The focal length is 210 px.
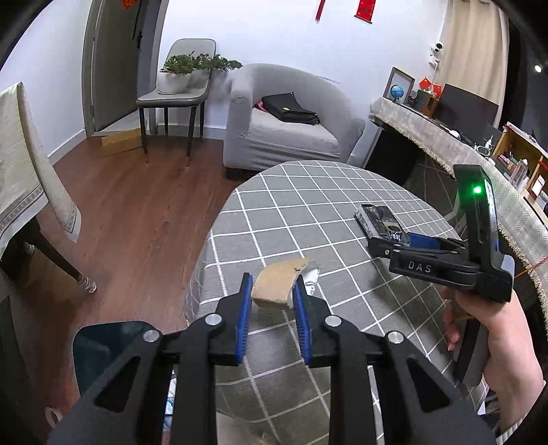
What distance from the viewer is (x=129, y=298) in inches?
22.80

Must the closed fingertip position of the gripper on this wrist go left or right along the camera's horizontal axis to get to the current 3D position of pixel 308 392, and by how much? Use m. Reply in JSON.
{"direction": "right", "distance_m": 0.025}

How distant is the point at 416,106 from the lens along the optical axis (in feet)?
3.931

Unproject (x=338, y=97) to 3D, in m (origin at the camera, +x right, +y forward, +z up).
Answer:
(0.395, 1.046, 0.781)

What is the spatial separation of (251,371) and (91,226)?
1050 millimetres

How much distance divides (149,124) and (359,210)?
5.966 ft

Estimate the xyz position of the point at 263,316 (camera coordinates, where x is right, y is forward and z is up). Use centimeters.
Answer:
(-0.7, 15.1, -6.8)

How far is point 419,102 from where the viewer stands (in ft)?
3.805

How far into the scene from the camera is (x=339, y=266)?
20.4 centimetres

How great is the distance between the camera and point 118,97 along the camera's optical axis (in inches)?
60.48

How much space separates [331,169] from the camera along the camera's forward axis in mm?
358

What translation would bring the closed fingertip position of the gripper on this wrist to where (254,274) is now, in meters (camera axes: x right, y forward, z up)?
(-0.015, 0.045, -0.006)

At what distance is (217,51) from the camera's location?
3.489 feet

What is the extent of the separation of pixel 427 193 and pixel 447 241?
5.002 feet

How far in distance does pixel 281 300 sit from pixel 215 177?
3.806 ft

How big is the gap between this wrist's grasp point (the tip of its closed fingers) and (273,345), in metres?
0.052

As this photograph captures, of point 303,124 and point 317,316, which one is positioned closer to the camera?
point 317,316

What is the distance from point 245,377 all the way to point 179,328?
575 millimetres

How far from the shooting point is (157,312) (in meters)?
0.579

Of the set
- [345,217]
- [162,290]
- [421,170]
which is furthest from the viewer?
[421,170]

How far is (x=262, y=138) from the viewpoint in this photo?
95.9 cm

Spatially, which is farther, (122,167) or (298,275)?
(122,167)

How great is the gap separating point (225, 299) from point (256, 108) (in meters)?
1.317

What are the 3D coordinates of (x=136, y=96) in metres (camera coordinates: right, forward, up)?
(-1.736, 1.872, 1.672)

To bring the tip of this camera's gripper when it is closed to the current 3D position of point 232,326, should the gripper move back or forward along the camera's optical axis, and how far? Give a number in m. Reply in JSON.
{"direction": "back", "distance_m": 0.053}

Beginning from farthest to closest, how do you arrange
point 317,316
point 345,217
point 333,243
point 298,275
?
point 345,217, point 333,243, point 298,275, point 317,316

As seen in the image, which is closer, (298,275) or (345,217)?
(298,275)
